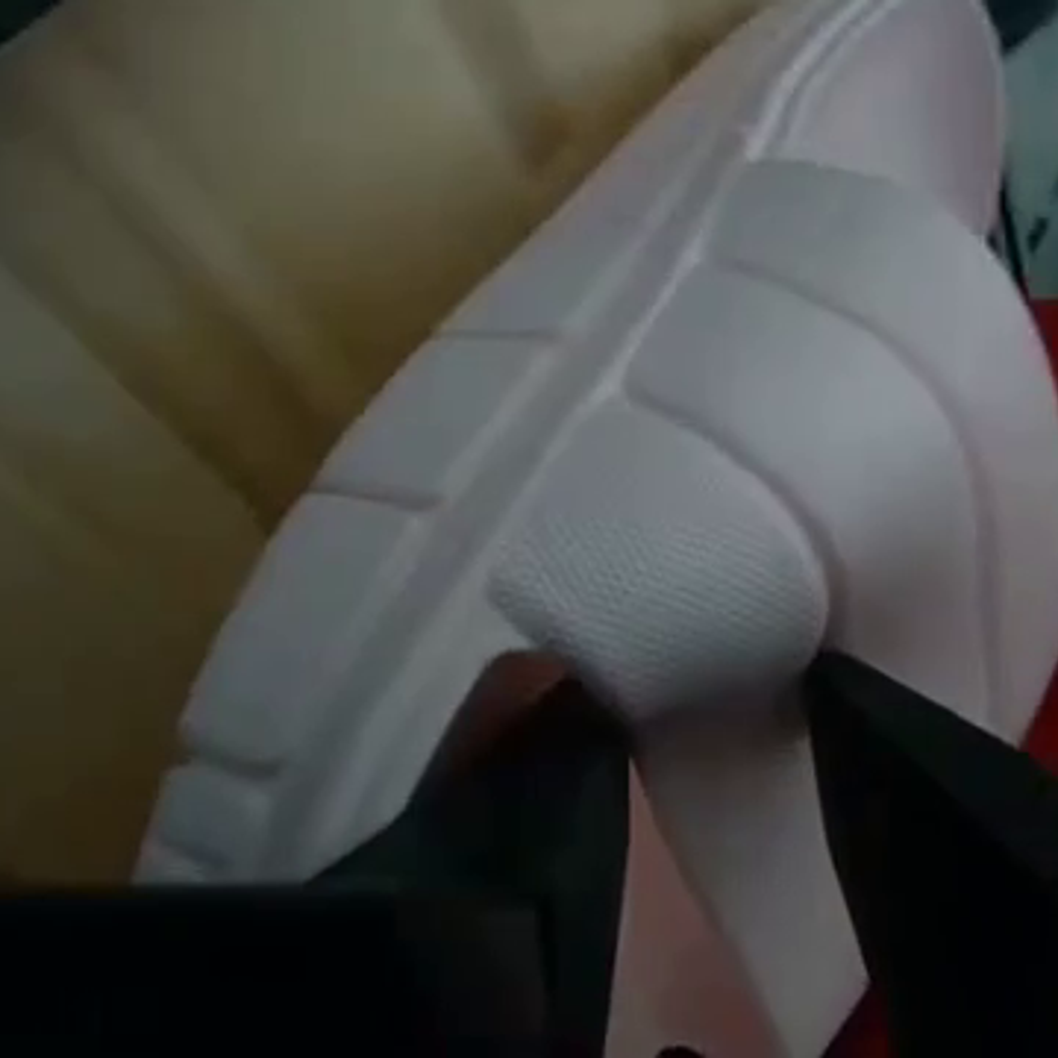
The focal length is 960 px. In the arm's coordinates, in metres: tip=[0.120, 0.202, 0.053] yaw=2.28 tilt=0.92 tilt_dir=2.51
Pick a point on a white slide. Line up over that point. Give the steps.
White slide: at (689, 442)
Where the gripper would land: (723, 703)
Offset right in the picture ≈ -0.011 m
Offset up in the picture ≈ 0.030 m
Picture right, in the arm's axes = (cos(yaw), sin(yaw)) = (cos(2.28), sin(2.28)) = (-0.651, 0.759)
Picture up, in the arm's axes = (-sin(yaw), cos(yaw)) = (-0.759, -0.651)
Move = offset right · picture right + offset up · picture up = -0.011 · (-0.651, 0.759) + 0.030 · (-0.759, -0.651) = (-0.016, -0.028) m
Goal = tip + move = (0.120, 0.202) + (-0.016, -0.028) = (0.104, 0.174) m
Length of the move = √((-0.016)² + (-0.028)²) = 0.032 m
Lined up already (within 0.02 m)? 0.032 ≥ 0.02, so no
